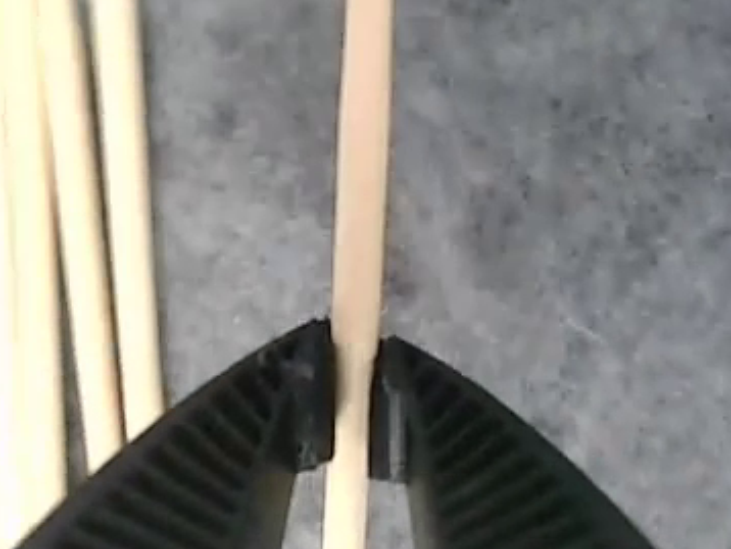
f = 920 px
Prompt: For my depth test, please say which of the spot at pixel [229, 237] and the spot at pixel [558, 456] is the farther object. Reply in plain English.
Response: I'd go with the spot at pixel [229, 237].

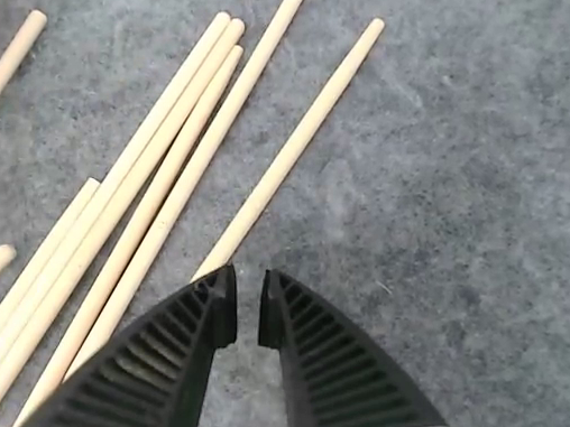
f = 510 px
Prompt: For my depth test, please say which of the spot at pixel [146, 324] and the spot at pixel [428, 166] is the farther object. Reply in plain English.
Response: I'd go with the spot at pixel [428, 166].

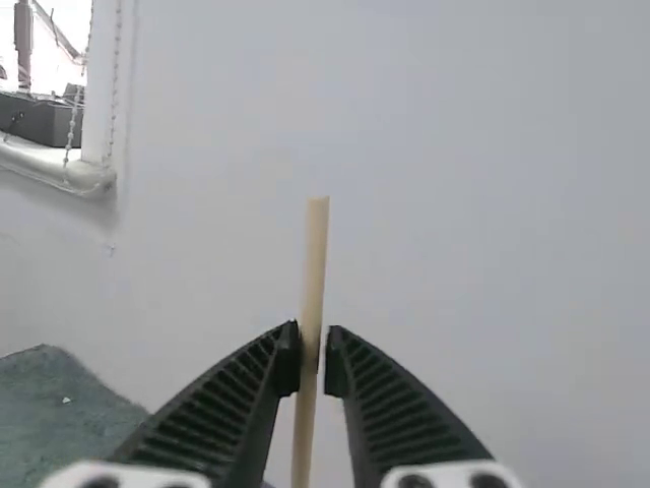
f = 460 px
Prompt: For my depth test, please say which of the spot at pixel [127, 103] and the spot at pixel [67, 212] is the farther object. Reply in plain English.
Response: I'd go with the spot at pixel [67, 212].

